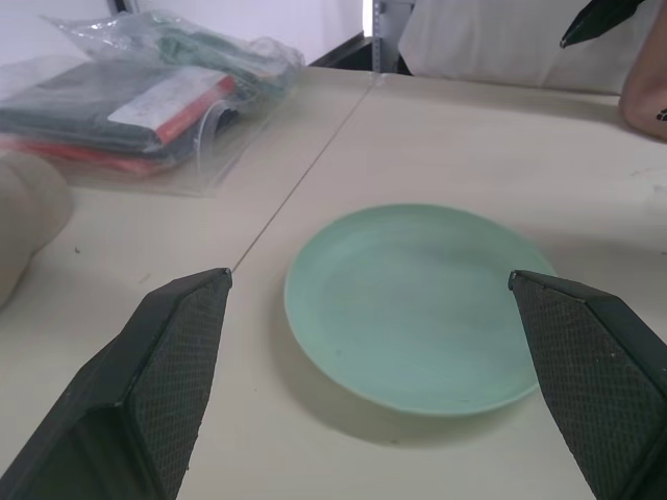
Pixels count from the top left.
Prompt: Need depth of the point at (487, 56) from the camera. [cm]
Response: 61.0

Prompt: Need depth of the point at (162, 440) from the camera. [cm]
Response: 6.5

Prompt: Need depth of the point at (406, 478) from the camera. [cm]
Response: 20.9

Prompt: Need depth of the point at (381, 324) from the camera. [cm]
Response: 28.2

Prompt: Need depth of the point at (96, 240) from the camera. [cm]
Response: 37.6

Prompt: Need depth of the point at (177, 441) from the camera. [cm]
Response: 7.0

